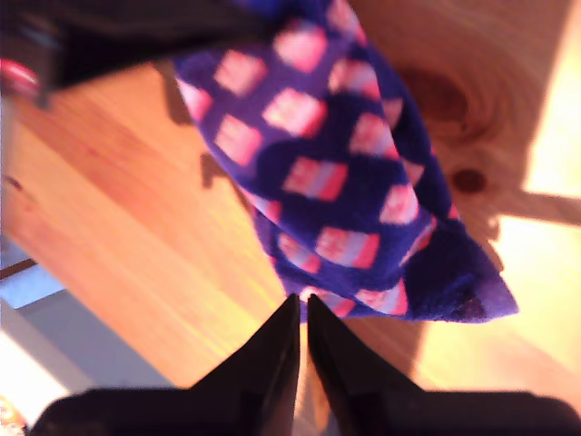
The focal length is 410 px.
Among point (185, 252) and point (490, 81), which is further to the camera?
point (185, 252)

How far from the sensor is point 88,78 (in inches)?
5.54

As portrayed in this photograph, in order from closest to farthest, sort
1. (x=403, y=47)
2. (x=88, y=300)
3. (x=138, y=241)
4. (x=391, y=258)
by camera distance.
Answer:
(x=391, y=258) < (x=403, y=47) < (x=138, y=241) < (x=88, y=300)

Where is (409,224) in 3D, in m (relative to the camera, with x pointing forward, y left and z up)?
(0.151, -0.042, -0.003)

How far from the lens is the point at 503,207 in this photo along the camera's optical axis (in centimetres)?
17.7

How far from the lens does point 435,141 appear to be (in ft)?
0.590

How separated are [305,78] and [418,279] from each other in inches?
3.56

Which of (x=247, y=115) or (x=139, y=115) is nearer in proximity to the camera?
(x=247, y=115)

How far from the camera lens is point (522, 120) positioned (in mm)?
166

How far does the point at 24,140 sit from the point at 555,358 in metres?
0.322

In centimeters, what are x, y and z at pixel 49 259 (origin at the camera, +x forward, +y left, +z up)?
(29.0, 17.2, -2.9)

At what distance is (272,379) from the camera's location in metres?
0.081

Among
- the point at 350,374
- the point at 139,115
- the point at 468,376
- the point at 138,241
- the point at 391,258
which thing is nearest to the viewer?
the point at 350,374

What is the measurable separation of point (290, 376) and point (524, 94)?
0.461 ft

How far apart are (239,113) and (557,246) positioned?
144mm

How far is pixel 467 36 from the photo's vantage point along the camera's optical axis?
16.5 cm

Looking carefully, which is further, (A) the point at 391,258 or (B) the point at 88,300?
(B) the point at 88,300

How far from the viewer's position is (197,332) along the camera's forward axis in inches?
10.24

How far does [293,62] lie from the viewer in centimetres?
15.4

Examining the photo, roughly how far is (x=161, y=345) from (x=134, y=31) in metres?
0.213

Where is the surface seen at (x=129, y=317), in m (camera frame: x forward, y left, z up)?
(0.278, 0.111, -0.067)

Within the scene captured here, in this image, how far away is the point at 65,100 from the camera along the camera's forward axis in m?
0.245

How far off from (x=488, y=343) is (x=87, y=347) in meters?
0.271
